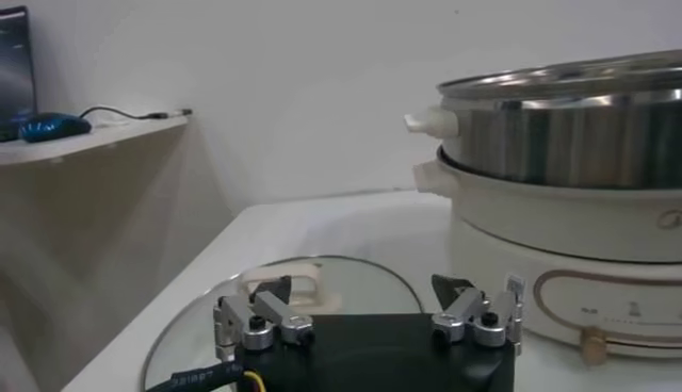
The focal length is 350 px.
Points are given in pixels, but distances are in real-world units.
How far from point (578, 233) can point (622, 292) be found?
5.2cm

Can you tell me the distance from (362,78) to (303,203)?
10.87 inches

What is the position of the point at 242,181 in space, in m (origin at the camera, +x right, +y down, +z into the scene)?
(-0.221, -0.038, 0.757)

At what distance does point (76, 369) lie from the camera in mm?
971

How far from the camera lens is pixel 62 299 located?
0.892 metres

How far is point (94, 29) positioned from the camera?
0.685 metres

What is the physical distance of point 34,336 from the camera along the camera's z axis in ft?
3.087

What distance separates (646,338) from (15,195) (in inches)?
44.93

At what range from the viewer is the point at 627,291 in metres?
0.248

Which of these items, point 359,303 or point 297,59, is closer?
point 359,303

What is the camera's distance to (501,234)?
300 millimetres

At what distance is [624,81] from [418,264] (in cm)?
29.6

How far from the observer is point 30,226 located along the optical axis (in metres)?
0.832

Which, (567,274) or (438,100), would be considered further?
(438,100)

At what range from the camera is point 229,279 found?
475mm

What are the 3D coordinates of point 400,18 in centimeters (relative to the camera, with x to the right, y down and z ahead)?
(10.0, -32.3, 62.3)
